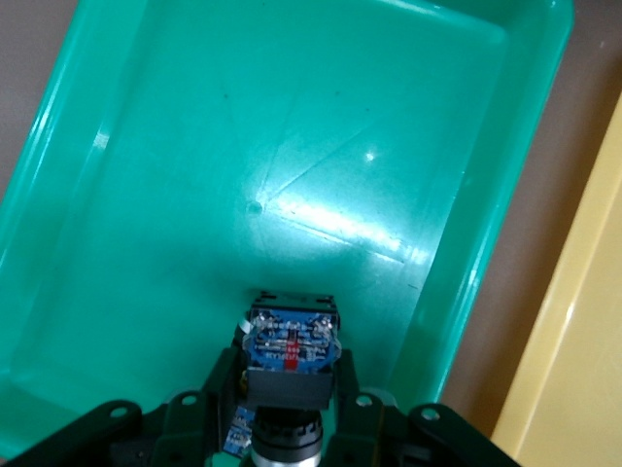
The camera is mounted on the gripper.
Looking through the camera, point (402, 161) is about 215 millimetres away.
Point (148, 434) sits 108 millimetres from the camera.
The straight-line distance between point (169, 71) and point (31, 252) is 132 millimetres.
